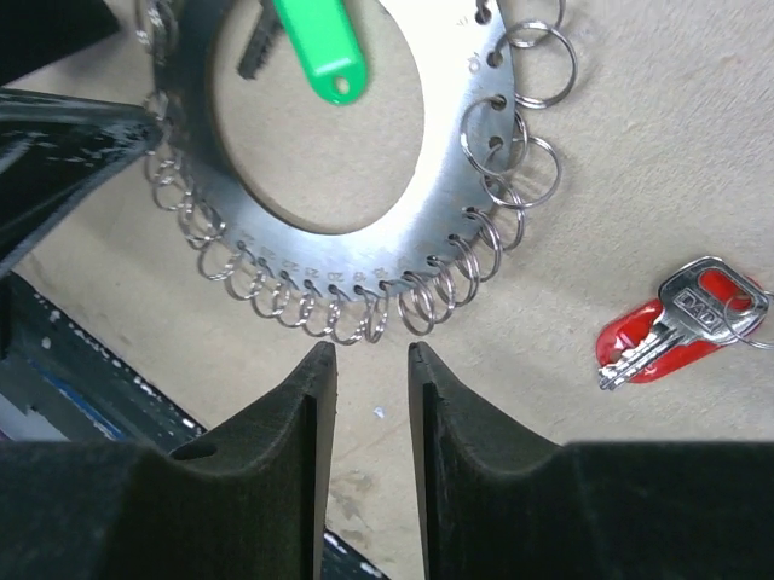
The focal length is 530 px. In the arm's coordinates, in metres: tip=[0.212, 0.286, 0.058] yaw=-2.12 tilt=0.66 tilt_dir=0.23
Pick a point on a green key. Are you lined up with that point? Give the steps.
Green key: pixel (334, 51)
Spot straight below the gripper: (437, 290)
Error right in the image ≈ -0.034 m
Error up in the image ≈ 0.077 m
Image right, in the arm's axes = (cos(yaw), sin(yaw)) = (cos(-2.12), sin(-2.12)) = (-0.522, -0.853)
Image up, in the arm's axes = (-sin(yaw), cos(yaw)) = (0.853, -0.522)
Move = error right * image right + error up * image up = -0.034 * (-0.522, -0.853) + 0.077 * (0.853, -0.522) = (0.083, -0.011) m
Goal = tip + move = (0.212, 0.286) + (0.083, -0.011) = (0.295, 0.275) m
Length of the move = sqrt(0.083^2 + (-0.011)^2) = 0.084 m
Lined up (within 0.02 m)? 0.084 >= 0.02, so no
